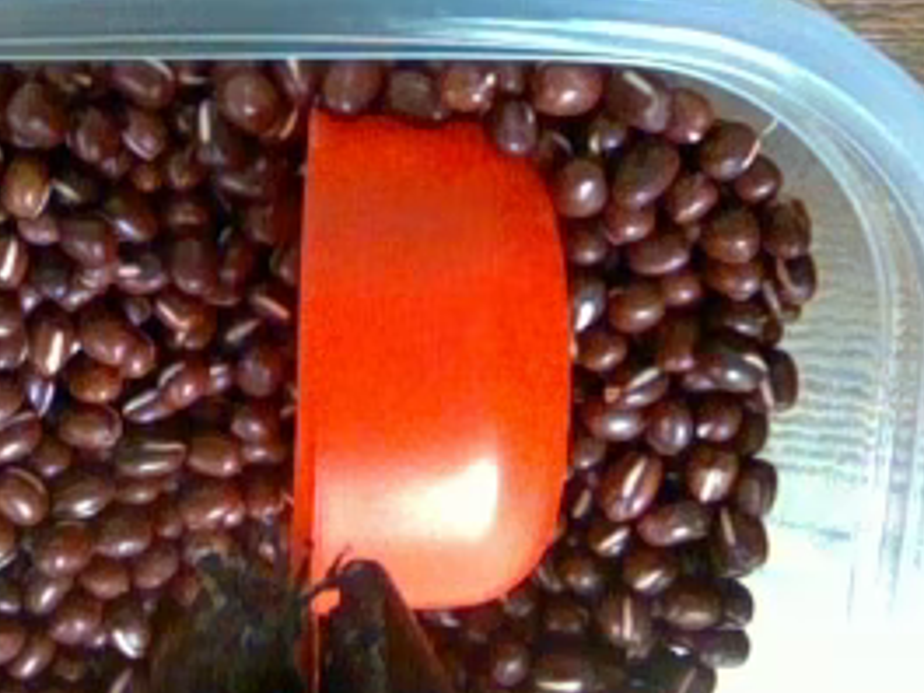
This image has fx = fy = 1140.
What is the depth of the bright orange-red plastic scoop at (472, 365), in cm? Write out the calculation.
True span ≈ 2.9 cm
Endpoints: (298, 361), (571, 368)
Span in pixels = √((571 − 298)² + (368 − 361)²) = 273 px
Depth = focal length × true span ÷ span in pixels = 1140 × 2.9 ÷ 273 = 12.1 cm
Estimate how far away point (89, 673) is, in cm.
13.6
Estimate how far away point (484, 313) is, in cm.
11.5
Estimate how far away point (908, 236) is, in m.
0.106
